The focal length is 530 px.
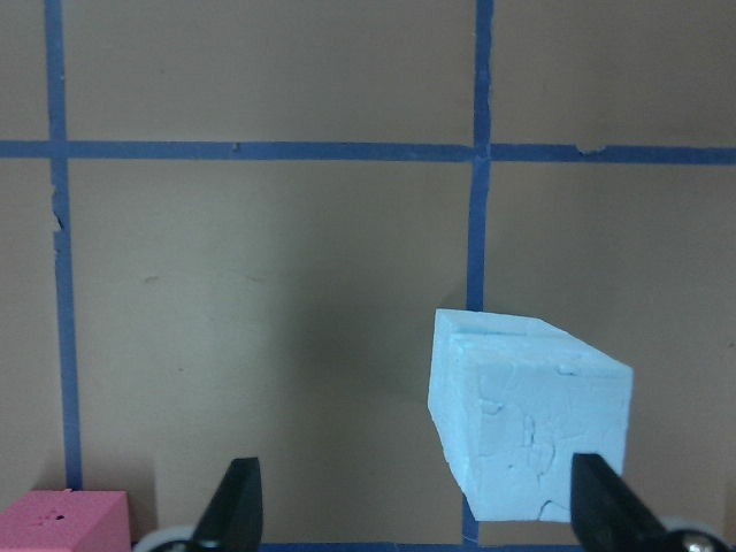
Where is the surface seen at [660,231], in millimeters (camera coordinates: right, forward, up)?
(167, 307, 27)

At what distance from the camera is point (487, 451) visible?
19.9cm

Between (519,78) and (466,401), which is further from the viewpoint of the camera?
(519,78)

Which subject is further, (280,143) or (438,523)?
(438,523)

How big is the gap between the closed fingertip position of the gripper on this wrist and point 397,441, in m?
0.16

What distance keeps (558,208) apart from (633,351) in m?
0.10

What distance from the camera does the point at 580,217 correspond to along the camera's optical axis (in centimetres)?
30.6

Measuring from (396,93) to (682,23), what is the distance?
0.16 meters

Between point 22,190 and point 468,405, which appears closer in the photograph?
point 468,405

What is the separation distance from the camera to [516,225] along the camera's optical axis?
306 mm

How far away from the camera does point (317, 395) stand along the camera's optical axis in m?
0.32

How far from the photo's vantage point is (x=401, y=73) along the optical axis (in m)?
0.30

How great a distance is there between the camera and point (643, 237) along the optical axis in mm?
307

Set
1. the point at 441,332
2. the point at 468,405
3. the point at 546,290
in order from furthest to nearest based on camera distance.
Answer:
1. the point at 546,290
2. the point at 441,332
3. the point at 468,405

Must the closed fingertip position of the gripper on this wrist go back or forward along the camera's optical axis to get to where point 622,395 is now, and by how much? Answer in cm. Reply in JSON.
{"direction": "forward", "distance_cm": 3.9}

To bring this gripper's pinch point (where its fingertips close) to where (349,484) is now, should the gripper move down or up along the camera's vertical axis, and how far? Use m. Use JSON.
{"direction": "down", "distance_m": 0.067}

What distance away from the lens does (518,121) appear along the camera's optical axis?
0.986 feet

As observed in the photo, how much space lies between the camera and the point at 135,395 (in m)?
0.32

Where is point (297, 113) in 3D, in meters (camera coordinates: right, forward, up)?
(-0.041, 0.300, 0.093)

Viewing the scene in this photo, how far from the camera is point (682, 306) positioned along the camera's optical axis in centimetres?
31.1

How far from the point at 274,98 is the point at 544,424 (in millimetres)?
220

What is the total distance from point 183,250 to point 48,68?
0.12 meters

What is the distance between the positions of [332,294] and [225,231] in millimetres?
71

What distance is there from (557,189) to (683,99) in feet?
0.28

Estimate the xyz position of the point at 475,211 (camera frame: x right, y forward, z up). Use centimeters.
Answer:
(6.0, 30.6, 3.8)

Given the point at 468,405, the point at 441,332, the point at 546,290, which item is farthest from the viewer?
the point at 546,290

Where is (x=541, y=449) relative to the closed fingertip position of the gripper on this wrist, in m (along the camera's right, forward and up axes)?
(0.051, 0.039, -0.006)
